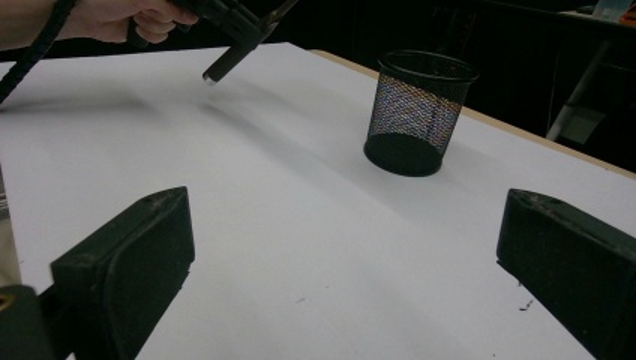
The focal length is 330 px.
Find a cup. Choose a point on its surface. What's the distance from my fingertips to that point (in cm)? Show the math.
Where the fingertips would meet: at (343, 198), depth ≈ 11.2 cm
Cup: at (425, 80), depth ≈ 26.7 cm
Ahead = object depth − fingertip depth = 26.7 − 11.2 = 15.5 cm
Right of the fingertips ≈ 8.0 cm
Down from the fingertips ≈ -8.8 cm
Total distance = √(ahead² + right² + down²) = √(15.5² + 8.0² + (-8.8)²) = 19.5 cm
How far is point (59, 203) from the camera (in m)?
0.24
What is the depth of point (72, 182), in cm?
26.3
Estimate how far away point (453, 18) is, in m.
1.75
